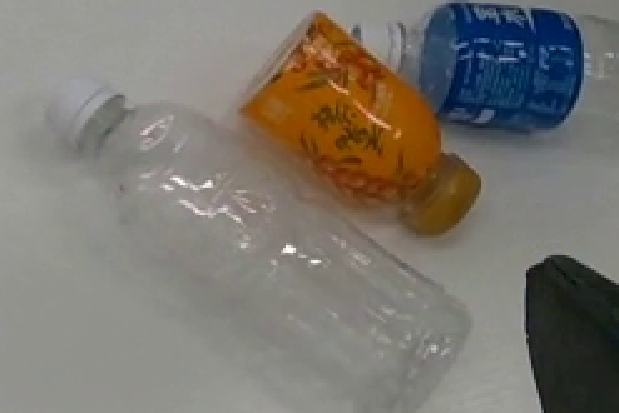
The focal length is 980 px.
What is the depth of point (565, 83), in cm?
50.1
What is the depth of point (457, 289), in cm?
48.8
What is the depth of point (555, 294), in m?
0.137
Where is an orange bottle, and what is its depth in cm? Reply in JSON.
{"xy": [322, 98], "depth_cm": 44.7}
